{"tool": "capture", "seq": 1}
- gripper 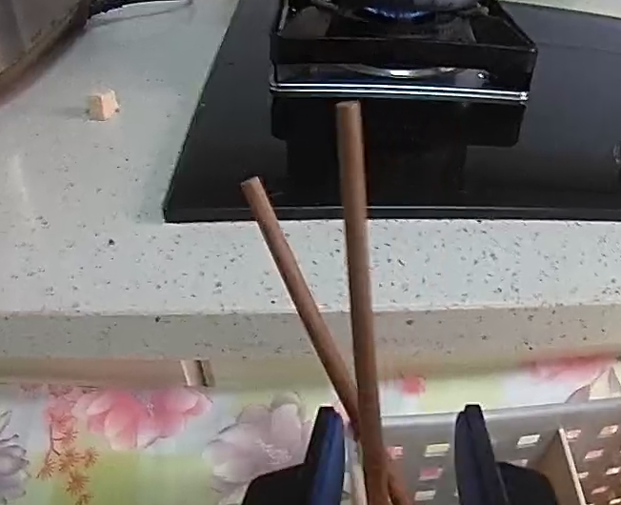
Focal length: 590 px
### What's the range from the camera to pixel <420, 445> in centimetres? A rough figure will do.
19

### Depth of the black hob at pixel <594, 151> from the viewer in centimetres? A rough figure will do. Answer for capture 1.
41

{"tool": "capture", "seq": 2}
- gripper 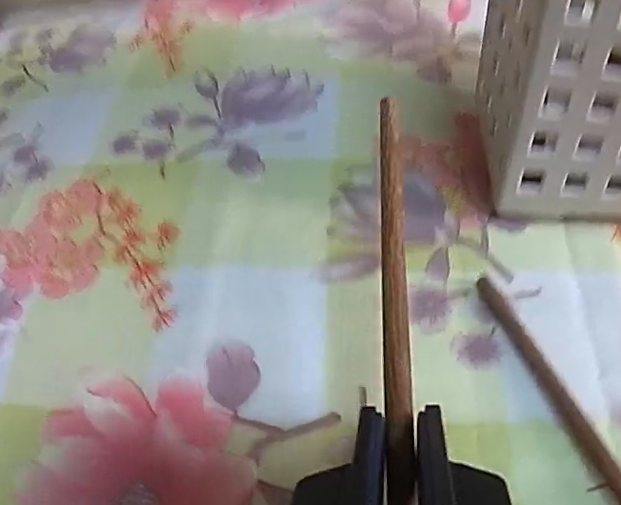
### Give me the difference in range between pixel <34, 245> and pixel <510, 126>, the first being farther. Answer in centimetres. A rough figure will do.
4

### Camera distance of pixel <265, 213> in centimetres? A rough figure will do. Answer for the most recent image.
23

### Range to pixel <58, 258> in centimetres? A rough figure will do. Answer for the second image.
22

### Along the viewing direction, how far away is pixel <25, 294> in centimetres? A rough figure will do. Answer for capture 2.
21

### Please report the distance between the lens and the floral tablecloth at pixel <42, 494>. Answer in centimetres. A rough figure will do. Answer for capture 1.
31

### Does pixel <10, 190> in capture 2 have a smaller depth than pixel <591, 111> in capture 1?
yes

